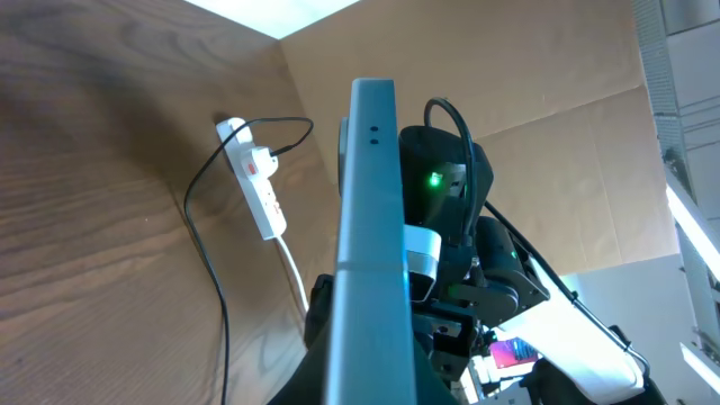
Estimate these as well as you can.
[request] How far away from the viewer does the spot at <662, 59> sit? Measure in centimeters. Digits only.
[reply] 280.2
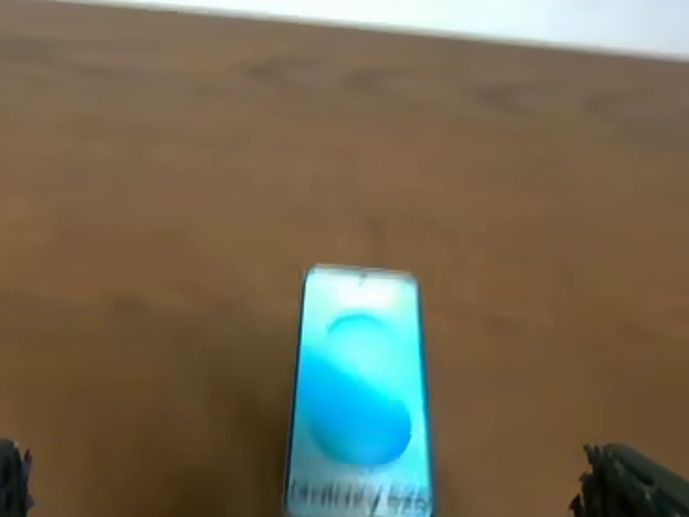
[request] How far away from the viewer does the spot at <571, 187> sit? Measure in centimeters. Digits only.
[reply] 46.8
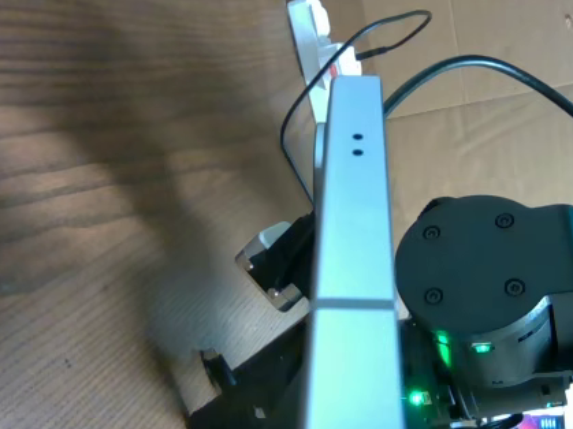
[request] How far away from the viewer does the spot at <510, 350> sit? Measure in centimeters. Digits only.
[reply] 14.2
